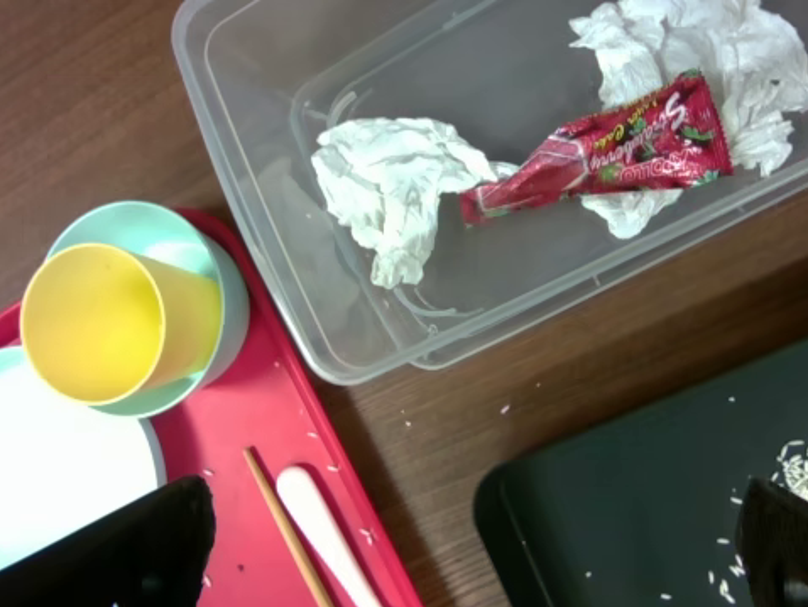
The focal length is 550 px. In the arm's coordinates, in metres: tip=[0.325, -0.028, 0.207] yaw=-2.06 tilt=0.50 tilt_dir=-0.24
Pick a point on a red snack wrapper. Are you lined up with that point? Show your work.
Red snack wrapper: pixel (643, 146)
Going straight down, the gripper lands at: (528, 385)
Error right in the image ≈ 0.058 m
Error up in the image ≈ 0.121 m
Image right, in the arm's axes = (cos(yaw), sin(yaw)) = (cos(-2.06), sin(-2.06)) = (-0.470, -0.883)
Image up, in the arm's axes = (-sin(yaw), cos(yaw)) = (0.883, -0.470)
Move = error right × image right + error up × image up = 0.058 × (-0.470, -0.883) + 0.121 × (0.883, -0.470) = (0.080, -0.108) m
Target = tip + move = (0.325, -0.028) + (0.080, -0.108) = (0.405, -0.136) m
Distance to move = √(0.080² + (-0.108)²) = 0.134 m
Lined up (within 0.02 m)? 0.134 ≥ 0.02, so no
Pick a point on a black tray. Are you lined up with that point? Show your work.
Black tray: pixel (606, 513)
Going straight down, the gripper lands at: (528, 385)
Error right in the image ≈ 0.042 m
Error up in the image ≈ -0.069 m
Image right, in the arm's axes = (cos(yaw), sin(yaw)) = (cos(-2.06), sin(-2.06)) = (-0.470, -0.883)
Image up, in the arm's axes = (-sin(yaw), cos(yaw)) = (0.883, -0.470)
Move = error right × image right + error up × image up = 0.042 × (-0.470, -0.883) + (-0.069) × (0.883, -0.470) = (-0.081, -0.005) m
Target = tip + move = (0.325, -0.028) + (-0.081, -0.005) = (0.244, -0.033) m
Distance to move = √((-0.081)² + (-0.005)²) = 0.081 m
Lined up (within 0.02 m)? 0.081 ≥ 0.02, so no
